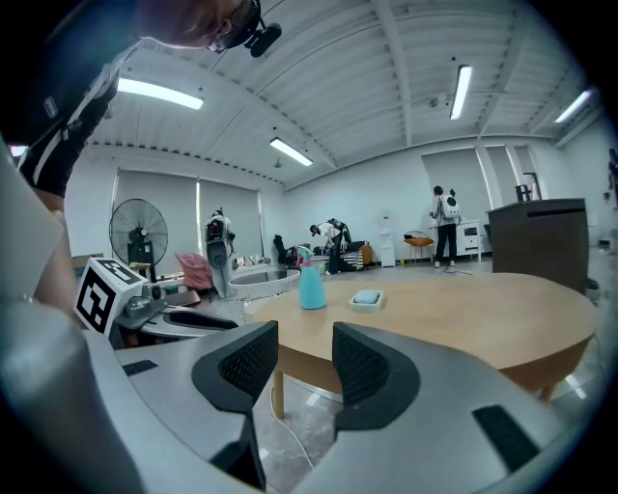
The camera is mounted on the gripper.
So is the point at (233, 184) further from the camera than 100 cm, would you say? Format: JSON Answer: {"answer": true}
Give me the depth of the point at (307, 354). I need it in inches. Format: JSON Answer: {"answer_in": 8.9}
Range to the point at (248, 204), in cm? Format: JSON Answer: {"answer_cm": 373.3}
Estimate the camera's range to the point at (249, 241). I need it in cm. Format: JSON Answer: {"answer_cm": 372.6}
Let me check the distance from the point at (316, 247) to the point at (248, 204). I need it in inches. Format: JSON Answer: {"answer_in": 88.9}
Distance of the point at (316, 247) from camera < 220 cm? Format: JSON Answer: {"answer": false}
